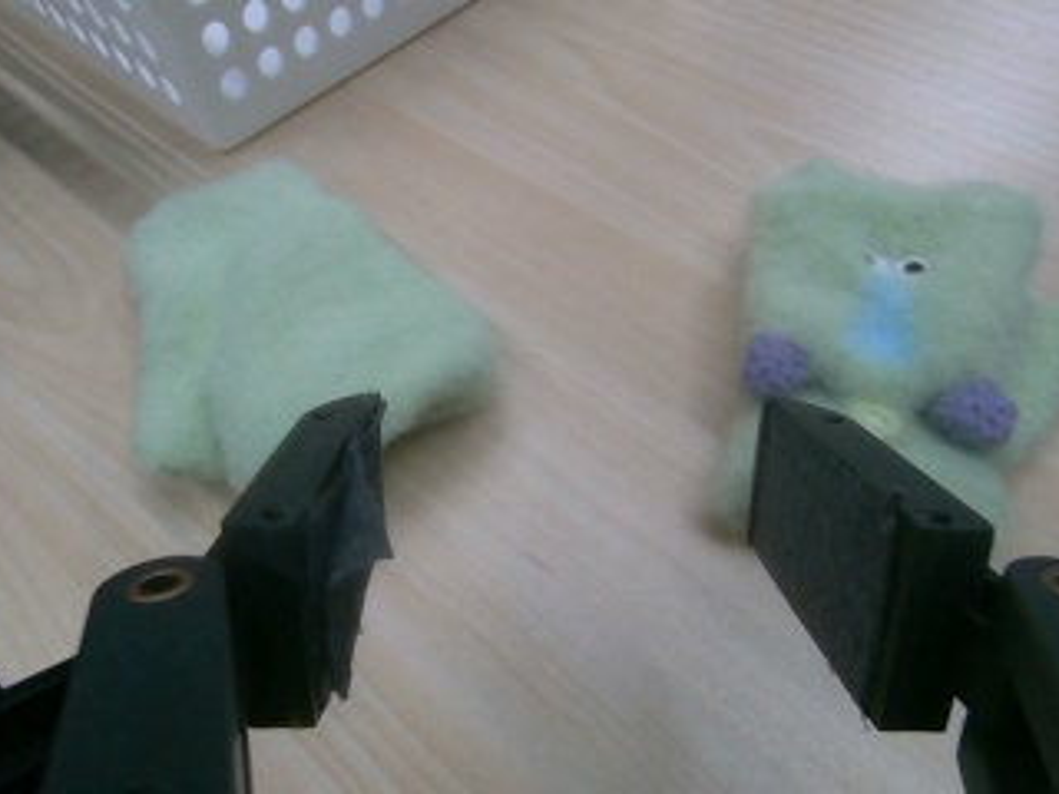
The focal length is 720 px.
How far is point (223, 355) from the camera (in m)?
0.166
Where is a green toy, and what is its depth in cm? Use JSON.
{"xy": [905, 332], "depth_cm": 16.0}
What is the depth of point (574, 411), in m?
0.181
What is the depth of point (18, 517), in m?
0.173
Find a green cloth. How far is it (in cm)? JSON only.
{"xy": [296, 319], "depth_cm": 16.8}
